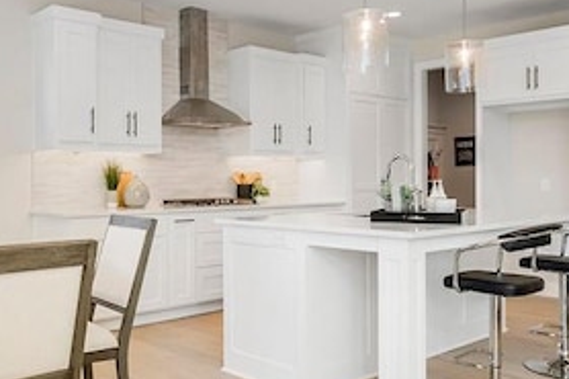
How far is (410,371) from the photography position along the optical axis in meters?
3.00

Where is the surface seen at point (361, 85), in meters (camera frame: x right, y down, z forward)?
(0.76, -1.11, 6.91)

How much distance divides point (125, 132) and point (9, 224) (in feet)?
3.93

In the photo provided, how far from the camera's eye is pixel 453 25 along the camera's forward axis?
22.6 feet

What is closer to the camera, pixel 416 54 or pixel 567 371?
pixel 567 371

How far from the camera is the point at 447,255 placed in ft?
13.9

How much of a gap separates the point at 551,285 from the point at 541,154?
1.34 meters

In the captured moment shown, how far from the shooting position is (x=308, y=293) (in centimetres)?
334

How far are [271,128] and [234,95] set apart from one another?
0.50 meters

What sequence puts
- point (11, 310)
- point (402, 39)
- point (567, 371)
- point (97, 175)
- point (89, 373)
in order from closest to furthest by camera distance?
1. point (11, 310)
2. point (89, 373)
3. point (567, 371)
4. point (97, 175)
5. point (402, 39)

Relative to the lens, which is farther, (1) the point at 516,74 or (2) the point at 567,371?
(1) the point at 516,74

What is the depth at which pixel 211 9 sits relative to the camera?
19.3 ft

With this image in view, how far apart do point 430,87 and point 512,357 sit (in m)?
4.85

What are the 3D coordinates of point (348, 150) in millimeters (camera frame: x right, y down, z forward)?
(621, -410, 6756)

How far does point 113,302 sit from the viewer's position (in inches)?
120

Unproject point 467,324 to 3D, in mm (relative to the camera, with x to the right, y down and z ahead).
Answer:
(1207, 920, 4613)

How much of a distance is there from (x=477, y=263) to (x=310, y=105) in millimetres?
2728

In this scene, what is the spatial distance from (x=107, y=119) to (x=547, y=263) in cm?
323

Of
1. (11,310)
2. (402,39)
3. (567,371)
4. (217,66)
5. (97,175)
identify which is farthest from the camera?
(402,39)

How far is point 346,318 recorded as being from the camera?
3.60 meters

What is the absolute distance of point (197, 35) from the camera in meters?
5.72

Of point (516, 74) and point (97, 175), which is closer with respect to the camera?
point (97, 175)

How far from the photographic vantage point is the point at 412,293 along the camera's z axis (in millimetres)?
3004
